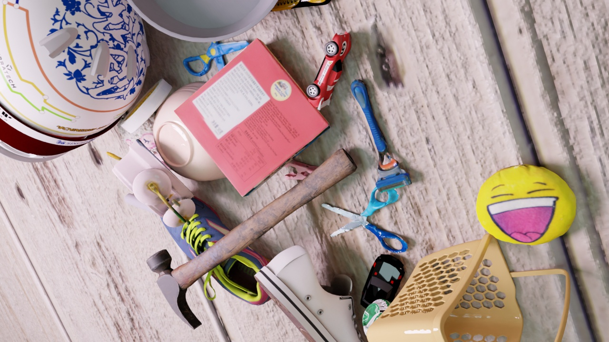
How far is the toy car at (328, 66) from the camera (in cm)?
51.8
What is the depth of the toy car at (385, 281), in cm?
58.3
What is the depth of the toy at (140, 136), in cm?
72.1
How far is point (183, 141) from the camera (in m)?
0.60
